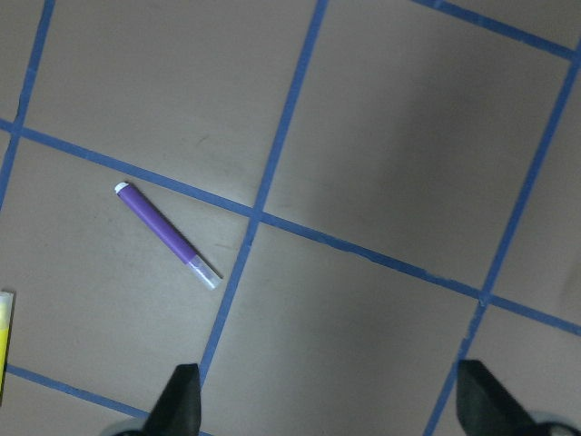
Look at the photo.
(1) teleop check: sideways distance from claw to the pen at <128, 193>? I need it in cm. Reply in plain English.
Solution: The left-right offset of the pen at <128, 193> with respect to the end effector is 16.9 cm left.
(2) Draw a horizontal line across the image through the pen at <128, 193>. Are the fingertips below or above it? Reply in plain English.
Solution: In the image, the fingertips are below the pen at <128, 193>.
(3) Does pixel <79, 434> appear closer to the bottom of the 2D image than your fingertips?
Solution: Yes.
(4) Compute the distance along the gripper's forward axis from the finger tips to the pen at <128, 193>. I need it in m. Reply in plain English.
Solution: Moving straight along its axis, the tool tip reaches the level of the pen at <128, 193> after 0.243 m.
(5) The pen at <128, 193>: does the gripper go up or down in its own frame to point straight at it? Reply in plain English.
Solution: In the gripper's own frame, the vertical direction toward the pen at <128, 193> is up.
